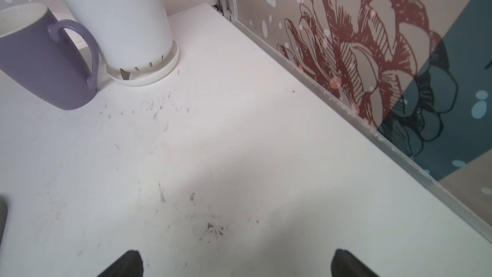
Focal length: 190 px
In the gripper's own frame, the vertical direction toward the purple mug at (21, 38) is up.
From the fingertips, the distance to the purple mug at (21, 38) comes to 0.292 m.
